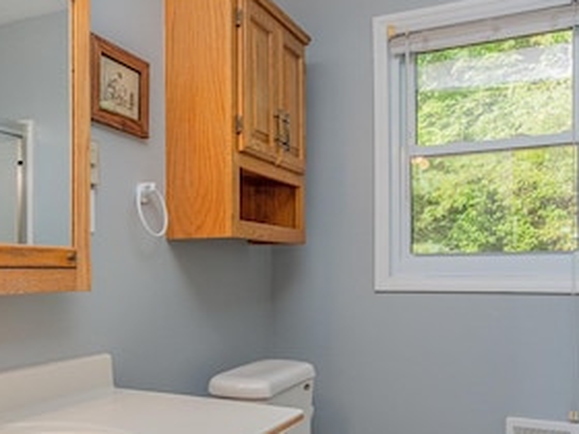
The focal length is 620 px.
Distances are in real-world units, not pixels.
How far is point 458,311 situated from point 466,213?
359 mm

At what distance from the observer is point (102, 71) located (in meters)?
1.60

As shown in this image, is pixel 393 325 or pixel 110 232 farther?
pixel 393 325

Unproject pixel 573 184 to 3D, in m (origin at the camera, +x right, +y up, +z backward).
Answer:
(0.95, 0.10, -2.24)

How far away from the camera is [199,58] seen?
6.10ft

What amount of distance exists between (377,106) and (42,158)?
1.46 metres

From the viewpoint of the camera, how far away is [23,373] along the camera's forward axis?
125cm

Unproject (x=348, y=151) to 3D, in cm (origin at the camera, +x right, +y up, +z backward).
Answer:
(22, 24, -248)

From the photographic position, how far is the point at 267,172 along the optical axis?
2.03 metres

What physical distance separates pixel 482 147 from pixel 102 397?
162 centimetres

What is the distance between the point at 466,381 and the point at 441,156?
83 centimetres

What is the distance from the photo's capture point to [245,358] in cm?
229

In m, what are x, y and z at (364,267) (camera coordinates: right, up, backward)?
(0.28, -0.20, -2.41)

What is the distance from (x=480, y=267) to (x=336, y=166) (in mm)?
657

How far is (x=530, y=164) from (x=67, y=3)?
5.36ft

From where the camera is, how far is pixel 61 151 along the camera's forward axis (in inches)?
52.9

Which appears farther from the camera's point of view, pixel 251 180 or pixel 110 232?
pixel 251 180

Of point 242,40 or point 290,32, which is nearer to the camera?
point 242,40

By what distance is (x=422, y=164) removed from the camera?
2441mm

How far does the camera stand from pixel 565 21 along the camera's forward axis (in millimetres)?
2273

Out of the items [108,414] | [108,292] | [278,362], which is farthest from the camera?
[278,362]

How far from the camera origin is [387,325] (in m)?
2.35

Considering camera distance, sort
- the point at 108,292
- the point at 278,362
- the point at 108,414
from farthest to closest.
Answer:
the point at 278,362 → the point at 108,292 → the point at 108,414
